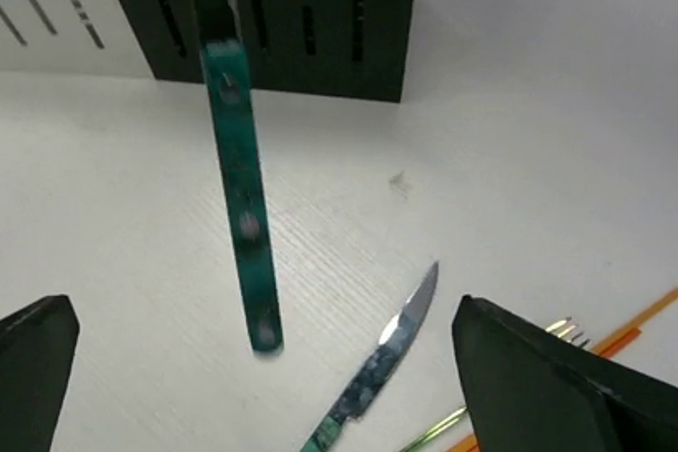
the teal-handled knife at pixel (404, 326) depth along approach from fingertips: 136 mm
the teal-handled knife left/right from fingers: 89 mm to the right
